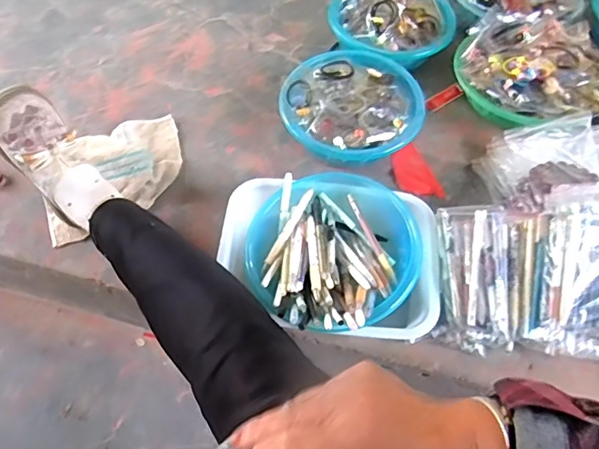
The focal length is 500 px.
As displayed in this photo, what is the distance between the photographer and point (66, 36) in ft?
3.155

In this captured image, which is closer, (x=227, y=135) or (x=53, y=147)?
(x=53, y=147)

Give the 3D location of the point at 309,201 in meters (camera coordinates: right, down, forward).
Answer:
(0.014, -0.033, 0.727)

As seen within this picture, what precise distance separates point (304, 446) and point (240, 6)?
0.975 meters

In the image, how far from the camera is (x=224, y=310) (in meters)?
0.544

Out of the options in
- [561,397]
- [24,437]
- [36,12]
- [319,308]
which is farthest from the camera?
[36,12]

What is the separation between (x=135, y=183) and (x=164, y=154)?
83 millimetres

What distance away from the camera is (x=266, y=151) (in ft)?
2.756

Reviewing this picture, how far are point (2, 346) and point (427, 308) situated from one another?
0.706 meters

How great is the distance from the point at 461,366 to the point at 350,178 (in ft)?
0.958

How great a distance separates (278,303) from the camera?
0.617 metres

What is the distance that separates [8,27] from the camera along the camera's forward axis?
0.965 meters

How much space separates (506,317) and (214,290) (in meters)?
0.349

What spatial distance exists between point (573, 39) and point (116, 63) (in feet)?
2.651

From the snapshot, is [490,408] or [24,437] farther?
[24,437]

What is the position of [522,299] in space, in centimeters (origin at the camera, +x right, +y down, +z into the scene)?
(27.1, 9.1, 63.3)

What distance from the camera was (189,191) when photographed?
2.621ft

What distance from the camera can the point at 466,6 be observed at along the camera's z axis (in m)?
0.984

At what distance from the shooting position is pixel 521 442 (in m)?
0.293

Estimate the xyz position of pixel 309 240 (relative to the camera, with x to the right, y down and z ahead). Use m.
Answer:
(0.013, 0.022, 0.671)

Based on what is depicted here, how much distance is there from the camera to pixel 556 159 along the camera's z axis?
2.553ft

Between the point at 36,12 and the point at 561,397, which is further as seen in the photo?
the point at 36,12

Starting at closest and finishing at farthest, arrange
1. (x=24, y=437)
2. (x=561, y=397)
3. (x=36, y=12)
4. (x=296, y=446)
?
(x=296, y=446), (x=561, y=397), (x=24, y=437), (x=36, y=12)
